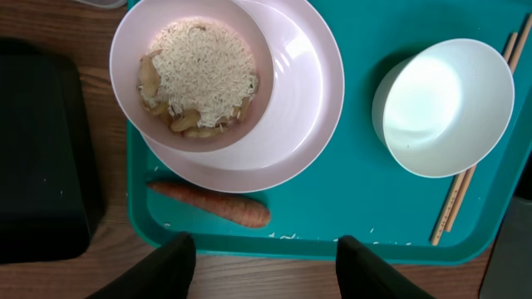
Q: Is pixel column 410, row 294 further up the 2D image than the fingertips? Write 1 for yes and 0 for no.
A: 0
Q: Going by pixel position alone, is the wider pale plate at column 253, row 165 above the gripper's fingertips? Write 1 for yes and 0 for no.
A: 1
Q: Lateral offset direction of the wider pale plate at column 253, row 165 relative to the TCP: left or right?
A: left
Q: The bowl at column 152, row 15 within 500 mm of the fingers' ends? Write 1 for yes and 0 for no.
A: 1
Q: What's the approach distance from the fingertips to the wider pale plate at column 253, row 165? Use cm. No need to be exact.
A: 17
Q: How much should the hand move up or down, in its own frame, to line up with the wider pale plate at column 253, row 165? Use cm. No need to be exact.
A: down 6
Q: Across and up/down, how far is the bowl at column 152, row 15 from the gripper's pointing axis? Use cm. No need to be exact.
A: left 9 and up 7
